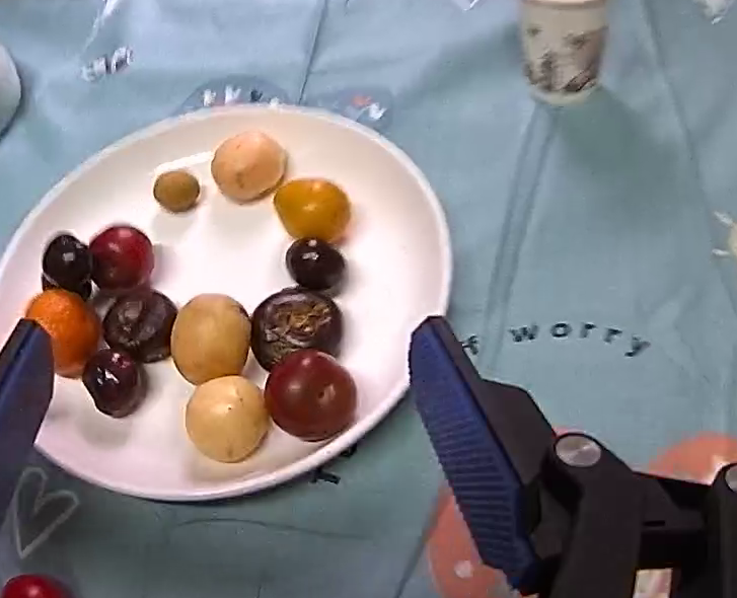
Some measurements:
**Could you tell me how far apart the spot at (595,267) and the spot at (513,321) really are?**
5.7 cm

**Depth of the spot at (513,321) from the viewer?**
31.8 cm

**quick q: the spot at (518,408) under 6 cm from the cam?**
No

